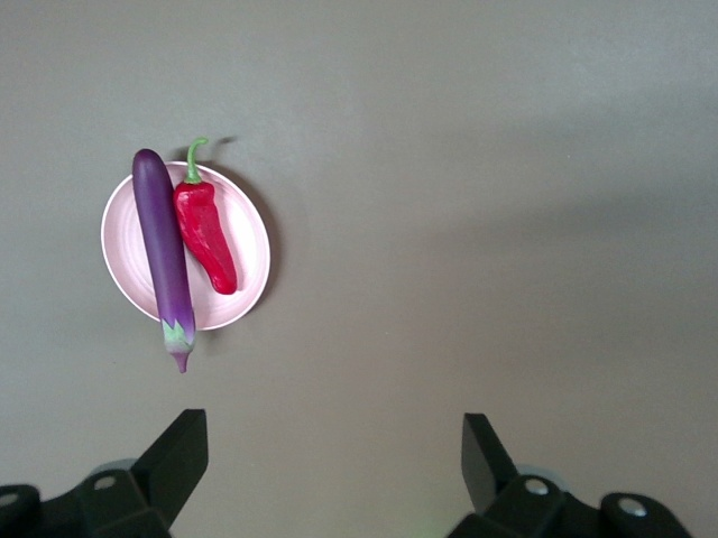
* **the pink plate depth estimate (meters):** 0.51
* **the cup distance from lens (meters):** no cup visible
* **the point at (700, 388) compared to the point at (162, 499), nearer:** point at (162, 499)
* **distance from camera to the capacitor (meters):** not in this picture
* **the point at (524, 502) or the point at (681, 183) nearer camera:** point at (524, 502)
